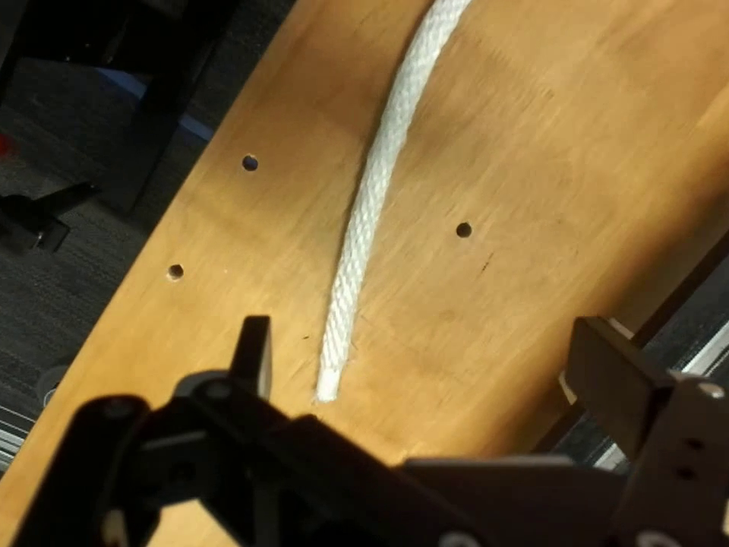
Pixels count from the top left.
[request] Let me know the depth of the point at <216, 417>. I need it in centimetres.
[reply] Looks like 10.4 centimetres.
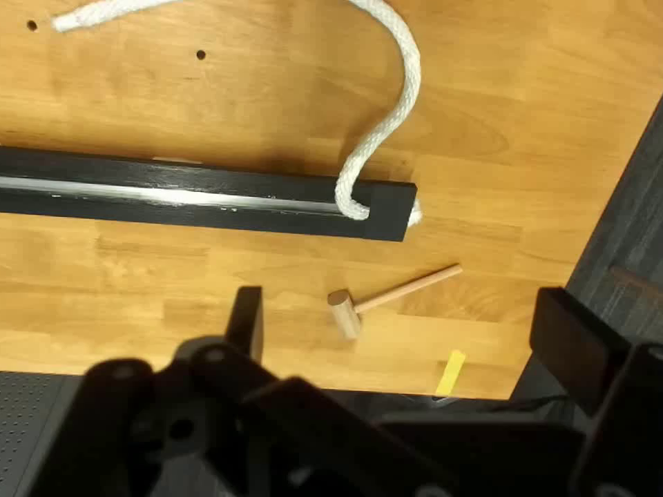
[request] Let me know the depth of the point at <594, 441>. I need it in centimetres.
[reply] Looks like 8.1 centimetres.
